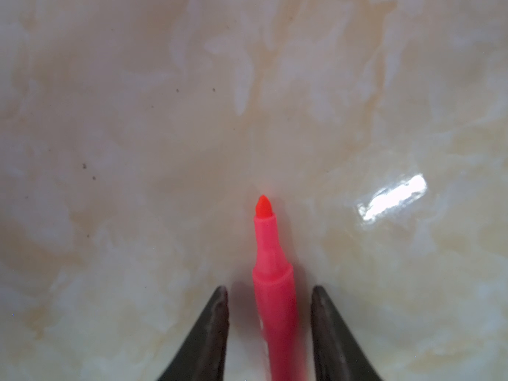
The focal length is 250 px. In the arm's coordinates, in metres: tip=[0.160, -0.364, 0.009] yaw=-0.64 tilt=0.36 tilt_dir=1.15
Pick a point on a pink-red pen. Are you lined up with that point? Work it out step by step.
Pink-red pen: pixel (267, 246)
Where the gripper would land: (268, 299)
Gap right in the image ≈ 0.000 m
Gap up in the image ≈ 0.022 m
Image right, in the arm's axes = (cos(yaw), sin(yaw)) = (cos(-0.64), sin(-0.64)) = (0.802, -0.597)
Image up, in the arm's axes = (-sin(yaw), cos(yaw)) = (0.597, 0.802)
Move = gap right * image right + gap up * image up = 0.000 * (0.802, -0.597) + 0.022 * (0.597, 0.802) = (0.013, 0.018) m
Goal = tip + move = (0.160, -0.364) + (0.013, 0.018) = (0.173, -0.346) m
Distance to move = sqrt(0.013^2 + 0.018^2) = 0.022 m
Lined up (within 0.02 m)? 0.022 >= 0.02, so no
